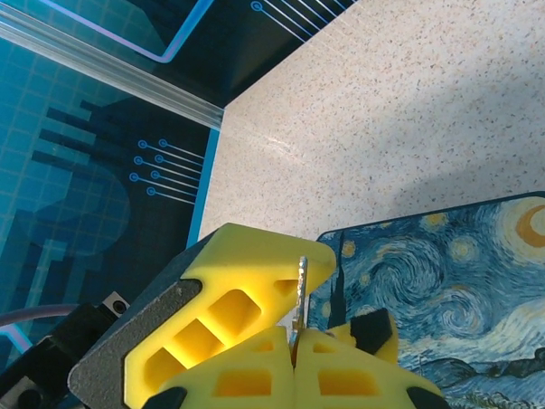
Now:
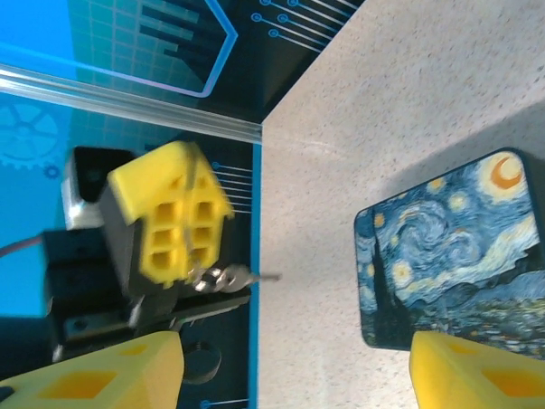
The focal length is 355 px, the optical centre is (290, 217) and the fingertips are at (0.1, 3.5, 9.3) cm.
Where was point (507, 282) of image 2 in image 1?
[520, 376]
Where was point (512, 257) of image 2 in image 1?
[532, 342]
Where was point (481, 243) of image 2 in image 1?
[488, 312]
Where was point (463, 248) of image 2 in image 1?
[460, 312]
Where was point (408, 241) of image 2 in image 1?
[384, 284]
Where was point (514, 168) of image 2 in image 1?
out of view
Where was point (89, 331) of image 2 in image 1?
out of view
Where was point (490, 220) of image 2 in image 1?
[506, 284]
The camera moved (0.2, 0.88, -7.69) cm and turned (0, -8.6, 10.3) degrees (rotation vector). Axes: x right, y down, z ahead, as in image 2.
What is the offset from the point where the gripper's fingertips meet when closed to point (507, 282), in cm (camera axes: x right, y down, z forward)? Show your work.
Same point in image 1: (520, 376)
Lens distortion: small
Corrected for the turn = (520, 376) rotated by (0, 8.6, -10.3) degrees = (634, 342)
Shift in x = 634 - 507 = 127 px
Pixels from centre = 634 - 290 = 344 px
Depth = (focal length * move right - pixels from centre * move ahead) / shift = (355 * 0.2 - 344 * (-7.69)) / 127 = (71 - (-2645.36)) / 127 = 2716.36 / 127 = 21.4 cm
Right of the camera = (x - centre x) * depth / focal length = (507 - 290) * 21.4 / 355 = 13.1 cm
Down from the camera = (y - centre y) * depth / focal length = (282 - 217) * 21.4 / 355 = 3.9 cm
Offset = (right, down, depth) - fingertips = (13.1, 3.9, 21.4) - (0.1, 3.5, 9.3) = (13.0, 0.4, 12.1) cm
Is that point where the fingertips would close? no
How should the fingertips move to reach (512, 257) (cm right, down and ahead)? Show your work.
Same point in image 1: (532, 342)
Lens distortion: small
Corrected for the turn = (532, 342) rotated by (0, 8.6, -10.3) degrees = (642, 302)
Shift in x = 642 - 512 = 130 px
Pixels from centre = 642 - 290 = 352 px
Depth = (focal length * move right - pixels from centre * move ahead) / shift = (355 * 0.2 - 352 * (-7.69)) / 130 = (71 - (-2706.88)) / 130 = 2777.88 / 130 = 21.4 cm
Right of the camera = (x - centre x) * depth / focal length = (512 - 290) * 21.4 / 355 = 13.4 cm
Down from the camera = (y - centre y) * depth / focal length = (257 - 217) * 21.4 / 355 = 2.4 cm
Offset = (right, down, depth) - fingertips = (13.4, 2.4, 21.4) - (0.1, 3.5, 9.3) = (13.3, -1.1, 12.1) cm
Is that point where the fingertips would close? no
